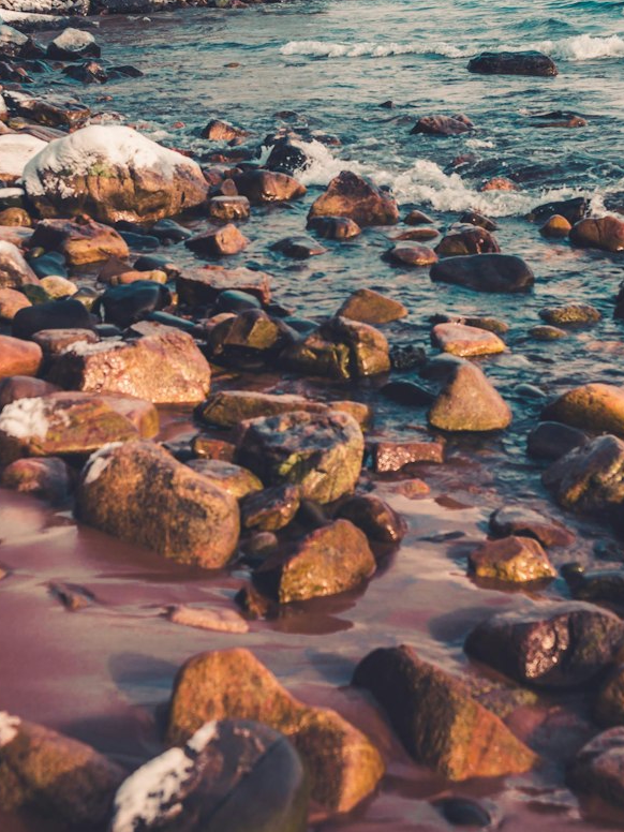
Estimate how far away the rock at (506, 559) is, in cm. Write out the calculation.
Edge pixels: (467, 567), (547, 555)
True span ~ 32.3 cm
Span in pixels = sqrt((547 - 467)**2 + (567 - 555)**2) = 81 px
Focal length ~ 900 px
Distance from the camera = focal length * true span / span in pixels = 900 * 32.3 / 81 = 358.9 cm
